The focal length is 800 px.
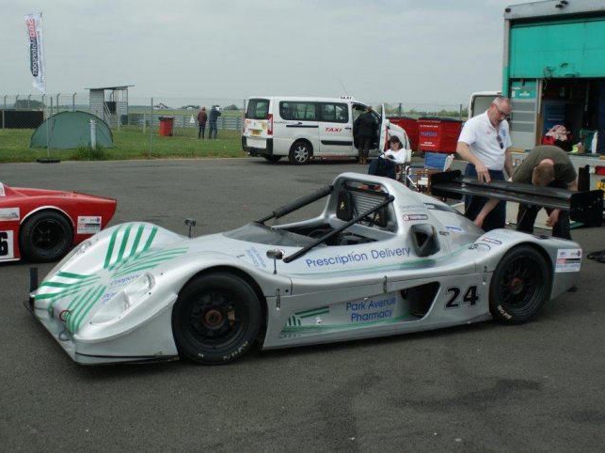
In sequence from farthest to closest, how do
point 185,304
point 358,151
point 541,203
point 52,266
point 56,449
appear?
point 358,151, point 52,266, point 541,203, point 185,304, point 56,449

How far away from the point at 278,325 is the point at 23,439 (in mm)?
1837

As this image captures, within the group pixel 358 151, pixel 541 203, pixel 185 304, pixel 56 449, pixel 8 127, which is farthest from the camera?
pixel 8 127

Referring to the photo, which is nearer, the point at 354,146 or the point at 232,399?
the point at 232,399

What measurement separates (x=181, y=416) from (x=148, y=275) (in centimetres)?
110

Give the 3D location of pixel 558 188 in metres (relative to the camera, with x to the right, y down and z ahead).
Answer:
(2.29, -0.34, 7.24)

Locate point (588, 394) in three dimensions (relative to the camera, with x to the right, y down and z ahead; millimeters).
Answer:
(1724, 1012, 4867)

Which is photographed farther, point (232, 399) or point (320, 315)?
point (320, 315)

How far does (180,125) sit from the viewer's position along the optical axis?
50.9 metres

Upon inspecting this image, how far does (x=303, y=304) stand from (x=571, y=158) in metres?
7.43

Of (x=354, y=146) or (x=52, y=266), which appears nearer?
(x=52, y=266)

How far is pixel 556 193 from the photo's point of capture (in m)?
6.68

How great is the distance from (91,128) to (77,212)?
56.9 feet

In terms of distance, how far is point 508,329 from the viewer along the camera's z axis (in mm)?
6260

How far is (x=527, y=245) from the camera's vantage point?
636 centimetres

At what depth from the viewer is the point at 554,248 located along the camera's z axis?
6448 mm

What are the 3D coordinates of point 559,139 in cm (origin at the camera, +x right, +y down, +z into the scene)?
(364, -123, 1145)

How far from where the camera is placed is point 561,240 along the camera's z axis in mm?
6589

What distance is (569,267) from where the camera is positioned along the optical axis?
6.55 metres

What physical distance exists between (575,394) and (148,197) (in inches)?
419

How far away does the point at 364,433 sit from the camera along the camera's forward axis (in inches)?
165

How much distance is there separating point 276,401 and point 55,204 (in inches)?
188

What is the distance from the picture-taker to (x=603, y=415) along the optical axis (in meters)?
4.51
